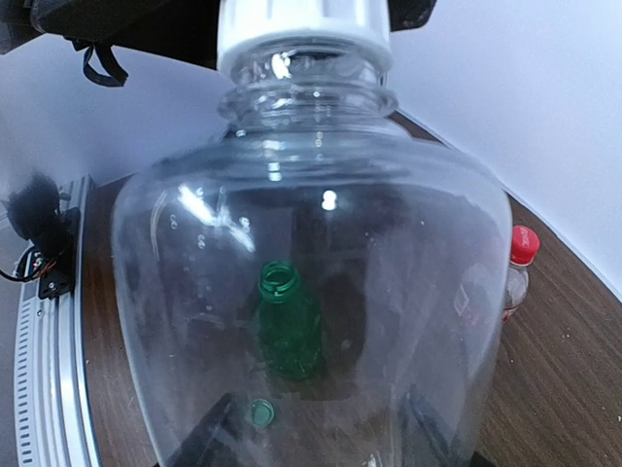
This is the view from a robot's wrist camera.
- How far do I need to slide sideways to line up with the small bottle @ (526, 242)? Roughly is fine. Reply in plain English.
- Measured left/right from the fingertips, the small bottle @ (526, 242) sits 167 millimeters right.
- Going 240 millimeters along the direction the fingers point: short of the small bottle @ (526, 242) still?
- No.
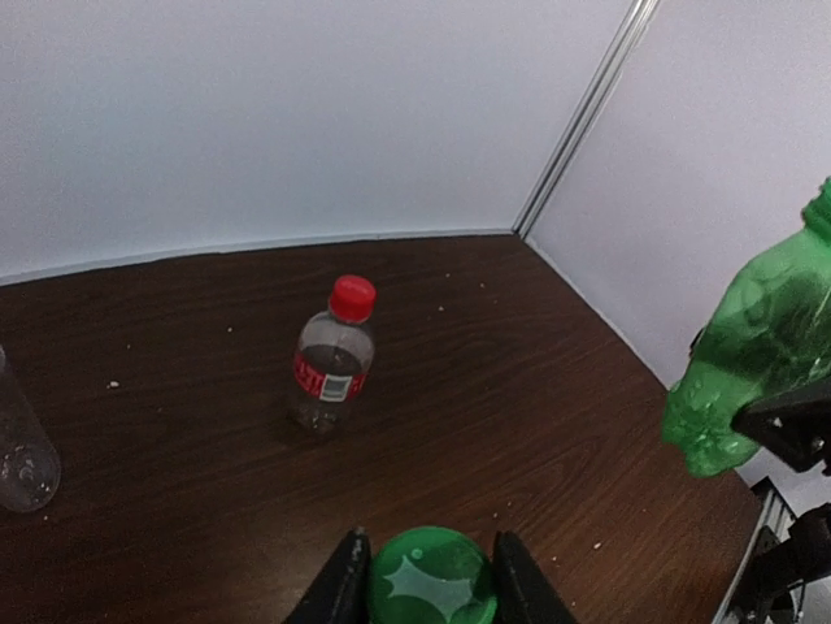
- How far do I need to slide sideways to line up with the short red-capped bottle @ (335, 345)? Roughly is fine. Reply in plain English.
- Measured left/right from the fingertips, the short red-capped bottle @ (335, 345) sits 70 millimeters left.
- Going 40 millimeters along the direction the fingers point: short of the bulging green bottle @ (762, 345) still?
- Yes.
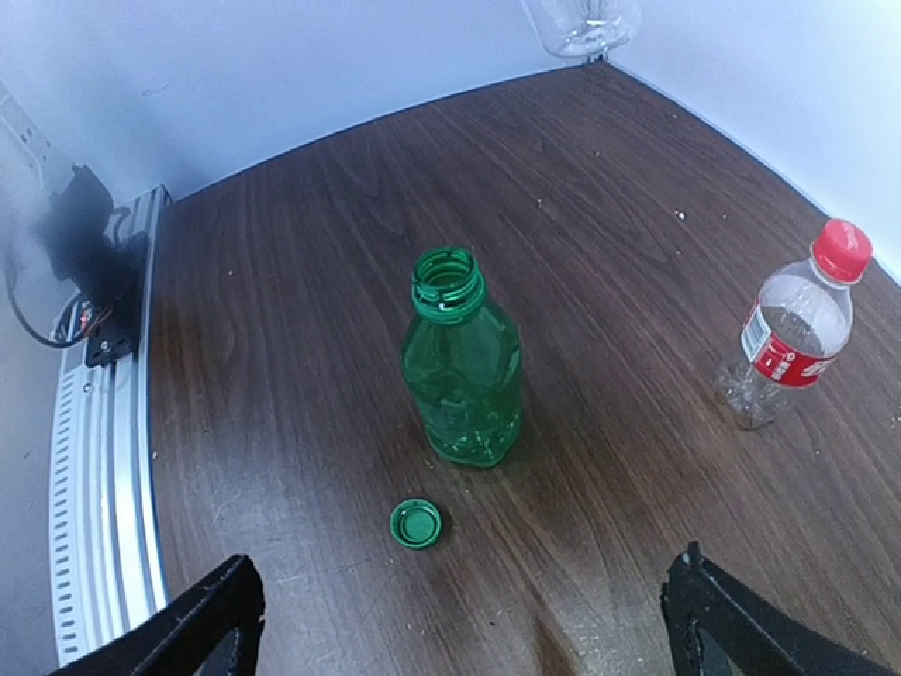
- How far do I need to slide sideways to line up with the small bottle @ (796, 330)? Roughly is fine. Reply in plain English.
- Measured left/right from the fingertips, the small bottle @ (796, 330) sits 179 millimeters right.
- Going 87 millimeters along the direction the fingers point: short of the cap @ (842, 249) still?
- Yes.
